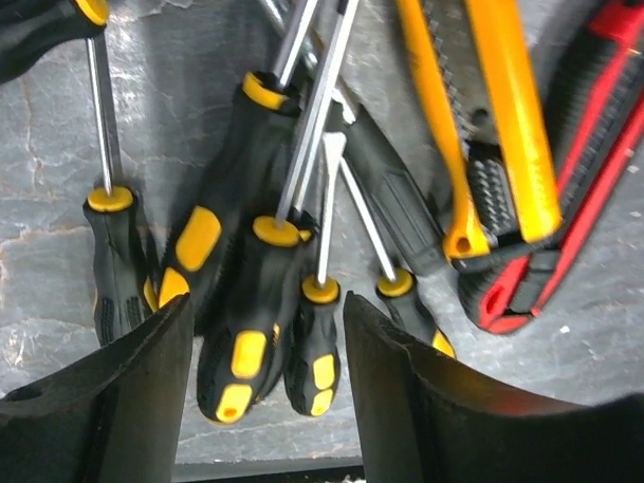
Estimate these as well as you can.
The gap from the gripper tips to the red utility knife is around 131 mm.
